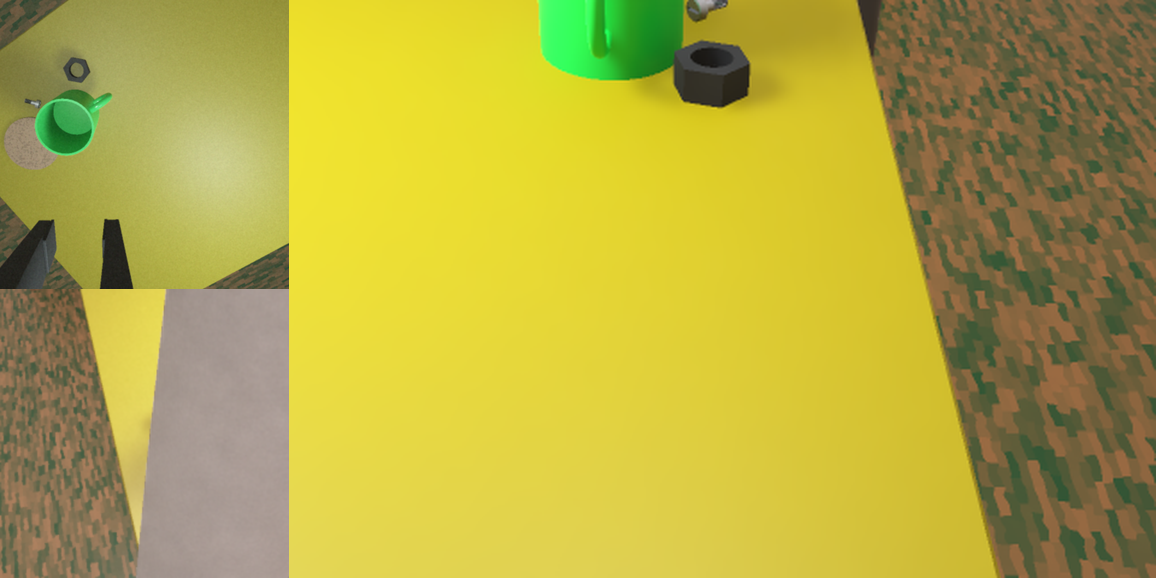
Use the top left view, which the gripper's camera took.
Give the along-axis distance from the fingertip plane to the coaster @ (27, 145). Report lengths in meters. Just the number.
0.392
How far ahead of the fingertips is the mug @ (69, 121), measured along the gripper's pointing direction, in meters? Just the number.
0.393
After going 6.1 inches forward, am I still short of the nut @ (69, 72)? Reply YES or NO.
YES
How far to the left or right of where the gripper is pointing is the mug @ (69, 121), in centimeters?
left: 7.7
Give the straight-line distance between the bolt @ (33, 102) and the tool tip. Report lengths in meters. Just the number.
0.409
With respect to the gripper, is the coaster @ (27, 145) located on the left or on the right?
left
